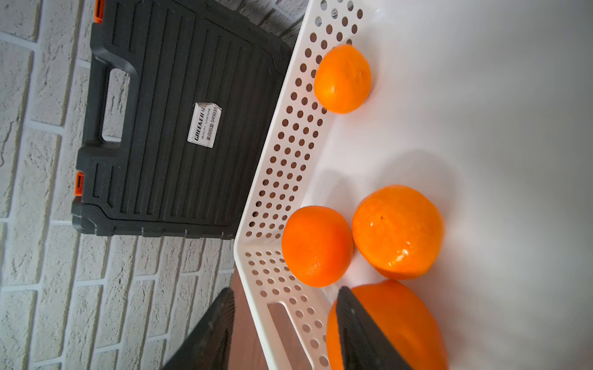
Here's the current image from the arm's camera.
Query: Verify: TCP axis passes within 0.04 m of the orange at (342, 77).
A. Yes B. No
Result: B
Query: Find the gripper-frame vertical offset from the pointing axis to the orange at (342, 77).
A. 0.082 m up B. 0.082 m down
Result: A
